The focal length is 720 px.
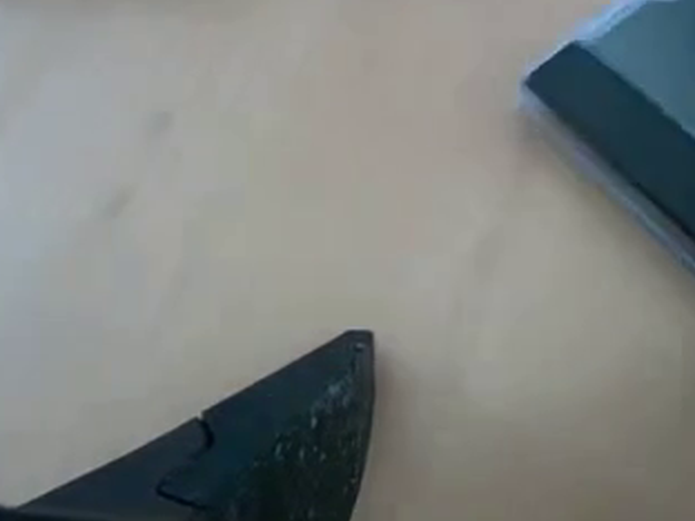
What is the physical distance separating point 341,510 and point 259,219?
4.8cm

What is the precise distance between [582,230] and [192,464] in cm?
6.8

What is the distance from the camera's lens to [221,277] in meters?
0.12

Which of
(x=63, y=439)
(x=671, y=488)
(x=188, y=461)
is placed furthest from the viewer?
(x=63, y=439)

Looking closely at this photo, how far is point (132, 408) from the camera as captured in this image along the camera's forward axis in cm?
11.5

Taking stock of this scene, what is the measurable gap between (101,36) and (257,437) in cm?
9.1

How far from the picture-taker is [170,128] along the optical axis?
0.420 ft

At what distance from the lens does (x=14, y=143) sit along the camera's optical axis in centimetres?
13.3

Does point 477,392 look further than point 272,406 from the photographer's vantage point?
Yes

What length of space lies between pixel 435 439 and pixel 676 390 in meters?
0.04

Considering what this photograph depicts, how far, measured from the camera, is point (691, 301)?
102mm

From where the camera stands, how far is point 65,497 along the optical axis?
6.6cm

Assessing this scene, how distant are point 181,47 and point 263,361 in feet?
0.19

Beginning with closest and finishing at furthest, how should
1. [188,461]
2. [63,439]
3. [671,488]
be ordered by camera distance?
[188,461], [671,488], [63,439]

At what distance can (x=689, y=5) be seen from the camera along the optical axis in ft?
0.37

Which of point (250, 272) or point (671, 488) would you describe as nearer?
point (671, 488)

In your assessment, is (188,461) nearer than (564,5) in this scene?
Yes

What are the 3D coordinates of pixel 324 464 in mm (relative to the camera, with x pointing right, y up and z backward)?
(-2, -24, -88)

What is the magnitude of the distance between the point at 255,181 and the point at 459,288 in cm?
3.8

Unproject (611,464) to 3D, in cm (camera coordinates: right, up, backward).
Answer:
(3.7, -2.9, -9.8)

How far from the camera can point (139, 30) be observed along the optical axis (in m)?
0.14

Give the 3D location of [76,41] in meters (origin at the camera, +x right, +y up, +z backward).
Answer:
(-0.048, 0.039, -0.137)

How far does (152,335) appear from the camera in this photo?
0.12 meters
